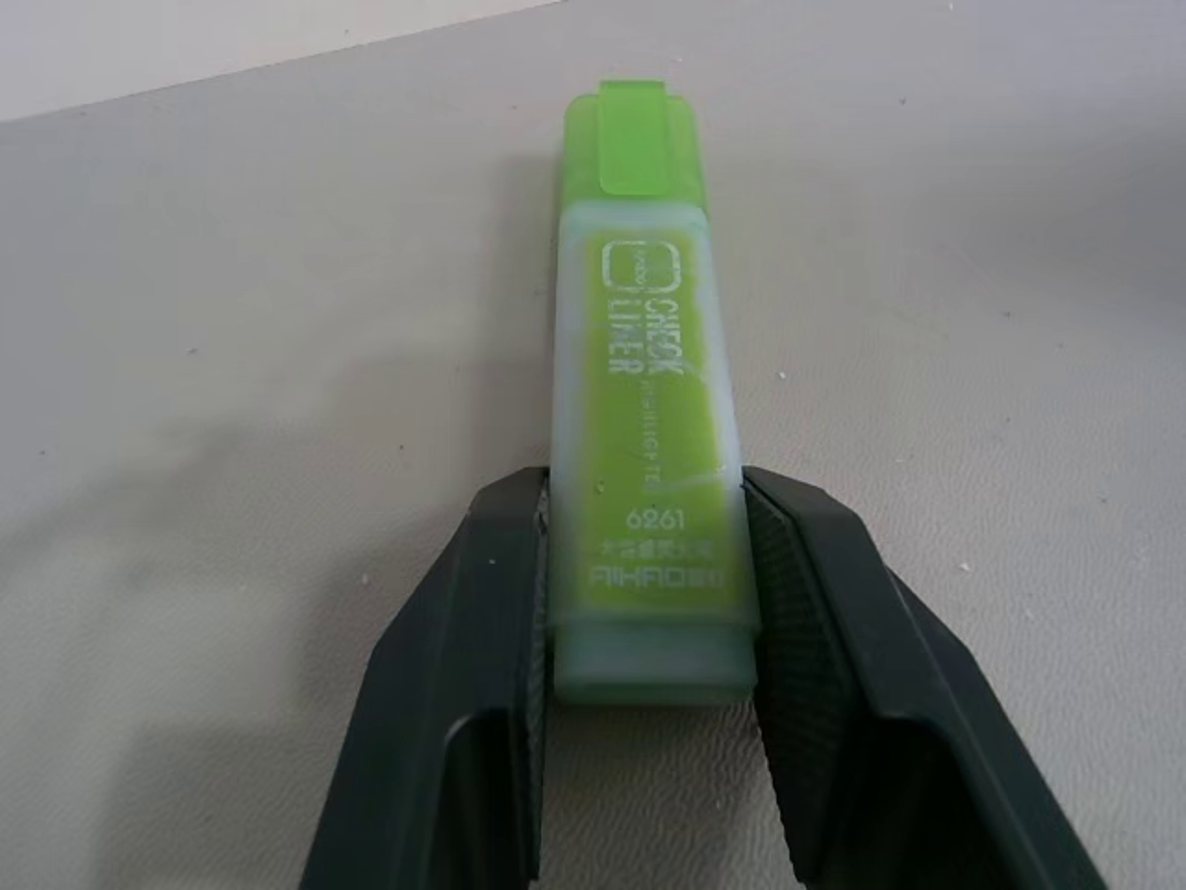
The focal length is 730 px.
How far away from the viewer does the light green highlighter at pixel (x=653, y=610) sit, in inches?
3.2 inches.

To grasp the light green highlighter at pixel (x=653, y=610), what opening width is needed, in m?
0.025 metres.

